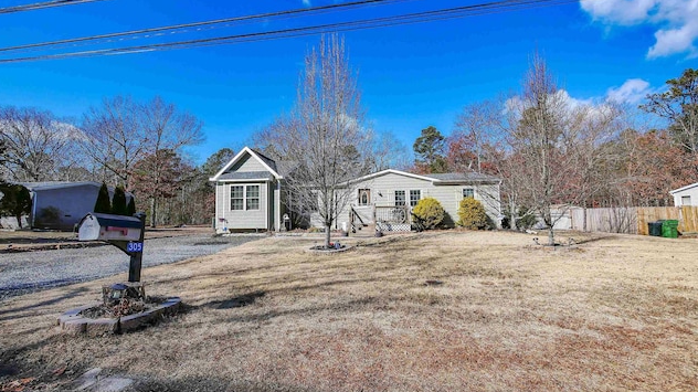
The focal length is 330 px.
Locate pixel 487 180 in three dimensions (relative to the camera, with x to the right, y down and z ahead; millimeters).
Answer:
(7667, -850, 18199)

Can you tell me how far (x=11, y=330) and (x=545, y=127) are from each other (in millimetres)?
12335

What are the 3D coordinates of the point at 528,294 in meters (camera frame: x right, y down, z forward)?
(2.66, 1.46, 4.88)

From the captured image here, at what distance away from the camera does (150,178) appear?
29.0 metres

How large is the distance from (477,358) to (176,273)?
20.5 ft

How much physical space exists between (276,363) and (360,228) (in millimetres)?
15020

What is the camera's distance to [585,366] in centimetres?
263

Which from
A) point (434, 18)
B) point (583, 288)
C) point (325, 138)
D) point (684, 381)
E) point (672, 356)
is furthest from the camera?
point (325, 138)

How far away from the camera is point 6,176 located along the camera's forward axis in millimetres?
28857

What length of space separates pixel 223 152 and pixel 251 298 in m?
39.8

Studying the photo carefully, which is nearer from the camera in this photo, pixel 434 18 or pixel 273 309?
pixel 273 309

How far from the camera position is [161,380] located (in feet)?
8.03

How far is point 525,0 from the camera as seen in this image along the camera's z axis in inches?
250

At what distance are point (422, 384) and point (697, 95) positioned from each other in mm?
34598

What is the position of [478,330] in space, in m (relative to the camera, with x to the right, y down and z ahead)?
(1.35, 1.40, 3.42)

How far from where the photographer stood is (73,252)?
1110 centimetres

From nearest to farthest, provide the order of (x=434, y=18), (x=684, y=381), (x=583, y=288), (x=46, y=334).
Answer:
(x=684, y=381) < (x=46, y=334) < (x=583, y=288) < (x=434, y=18)

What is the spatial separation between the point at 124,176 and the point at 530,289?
33.2 metres

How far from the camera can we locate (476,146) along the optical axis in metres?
29.5

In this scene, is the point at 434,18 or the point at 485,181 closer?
the point at 434,18

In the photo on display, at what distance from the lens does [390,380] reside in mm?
2420

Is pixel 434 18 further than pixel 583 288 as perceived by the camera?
Yes

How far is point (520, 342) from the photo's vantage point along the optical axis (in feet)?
10.2
